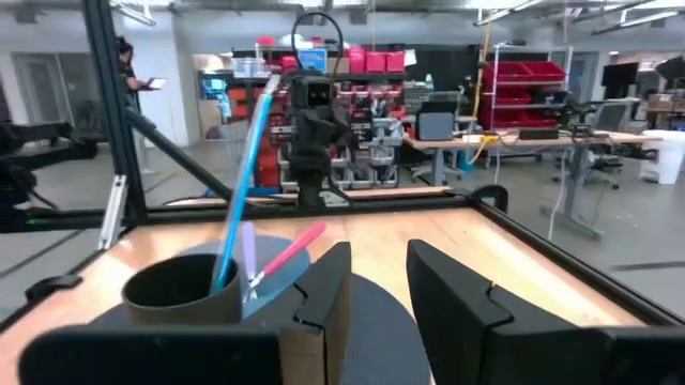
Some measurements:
How far is the pink-handled utensil at (289,255) located from the point at (618,57)?
Options: 82.4 ft | 41.0 ft | 20.4 ft | 165.9 ft
20.4 ft
Depth estimate for the pink-handled utensil at (289,255), please.
Options: 0.9 ft | 1.4 ft | 3.5 ft | 2.2 ft
1.4 ft
Would you say the point at (508,147) or the point at (192,165) is farther from the camera?
Options: the point at (192,165) | the point at (508,147)
the point at (508,147)
Which is further into the scene, the point at (587,299) or the point at (645,251)?
Options: the point at (587,299) | the point at (645,251)
the point at (645,251)
What's the depth to the point at (41,304)?
Options: 1.0 ft | 1.5 ft
1.5 ft
Guess how far the point at (227,40) is from the lens.
Options: 16.7 ft | 35.1 ft
16.7 ft
Looking at this photo, what's the depth of the point at (618,57)?
Options: 15.8 ft | 23.1 ft | 10.8 ft | 7.4 ft
15.8 ft
Please determine how far apart the point at (192,165) and the point at (645,251) are.
Options: 5.4 ft | 9.5 ft
9.5 ft
